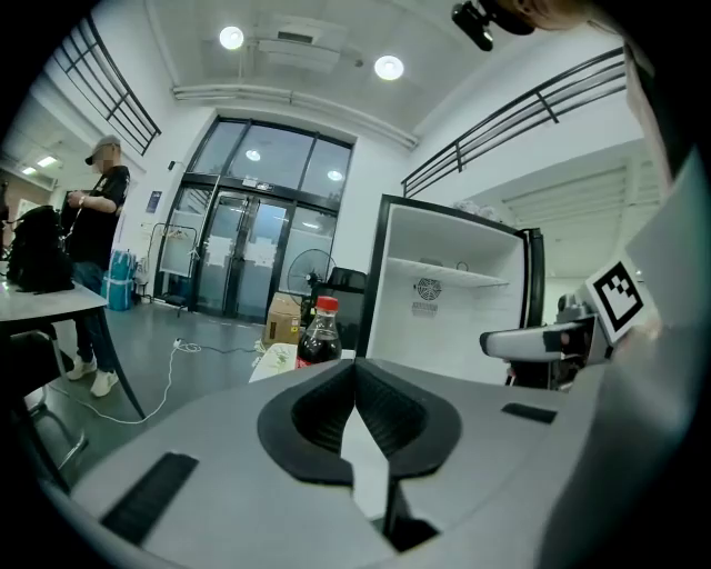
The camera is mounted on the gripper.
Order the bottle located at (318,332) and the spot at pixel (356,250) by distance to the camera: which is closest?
bottle located at (318,332)

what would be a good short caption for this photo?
gripper's view of a busy indoor room

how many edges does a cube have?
twelve edges

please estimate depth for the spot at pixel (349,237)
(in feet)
10.3

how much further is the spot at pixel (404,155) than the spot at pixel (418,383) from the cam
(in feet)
11.6

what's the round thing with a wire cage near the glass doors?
an electric fan

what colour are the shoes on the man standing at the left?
his shoes are a white or cream colour.

